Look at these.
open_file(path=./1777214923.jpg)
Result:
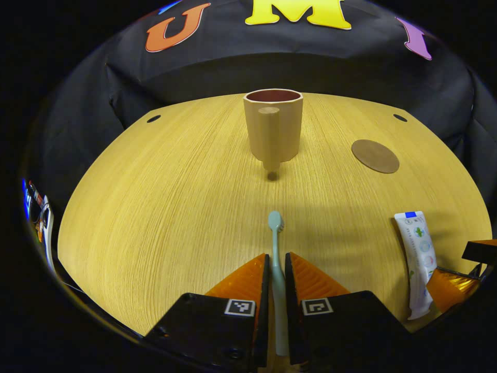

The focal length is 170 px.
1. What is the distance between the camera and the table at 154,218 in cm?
The range from the camera to the table at 154,218 is 20.3 centimetres.
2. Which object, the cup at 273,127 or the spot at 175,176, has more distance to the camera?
Between the spot at 175,176 and the cup at 273,127, the one that lies farther from the camera is the spot at 175,176.
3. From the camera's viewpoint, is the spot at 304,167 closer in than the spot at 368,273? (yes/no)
No.
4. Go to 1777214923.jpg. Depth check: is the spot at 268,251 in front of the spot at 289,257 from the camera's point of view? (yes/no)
No.
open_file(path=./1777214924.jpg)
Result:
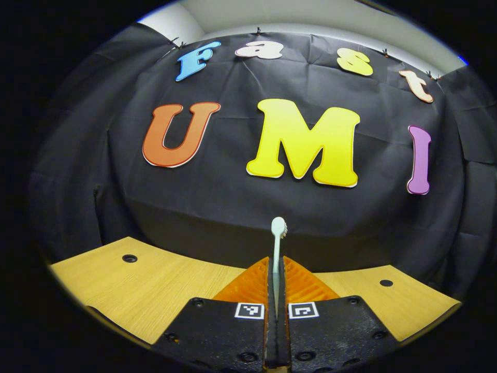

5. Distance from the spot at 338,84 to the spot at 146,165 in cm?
Going straight from the spot at 146,165 to the spot at 338,84 covers 74.1 centimetres.
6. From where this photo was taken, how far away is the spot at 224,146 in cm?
Looking through the camera, the spot at 224,146 is about 46.2 centimetres away.
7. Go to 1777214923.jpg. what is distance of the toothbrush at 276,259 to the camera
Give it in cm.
Along the camera's viewing axis, the toothbrush at 276,259 is 14.1 centimetres out.
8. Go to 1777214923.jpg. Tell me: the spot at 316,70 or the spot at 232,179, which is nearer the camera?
Looking at the spot at 316,70 and the spot at 232,179, the camera sits closer to the spot at 232,179.
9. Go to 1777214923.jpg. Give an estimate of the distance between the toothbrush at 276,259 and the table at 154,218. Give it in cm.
The distance separating the toothbrush at 276,259 and the table at 154,218 is roughly 17.2 centimetres.
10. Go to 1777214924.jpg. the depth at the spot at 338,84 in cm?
The range from the camera to the spot at 338,84 is 43.0 centimetres.
